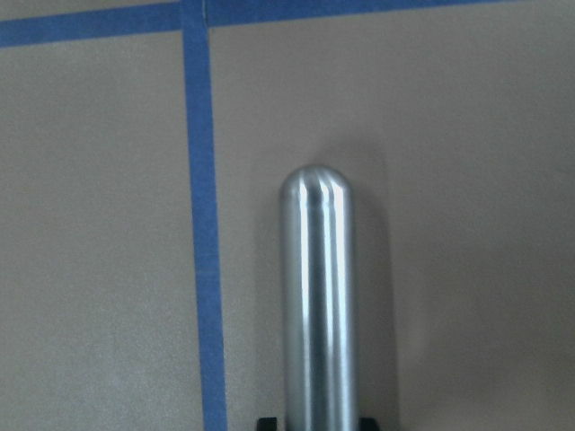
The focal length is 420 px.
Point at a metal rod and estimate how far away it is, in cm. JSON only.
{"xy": [316, 193], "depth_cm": 13.2}
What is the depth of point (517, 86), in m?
0.132
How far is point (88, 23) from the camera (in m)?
0.155
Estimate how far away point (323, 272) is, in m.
0.132
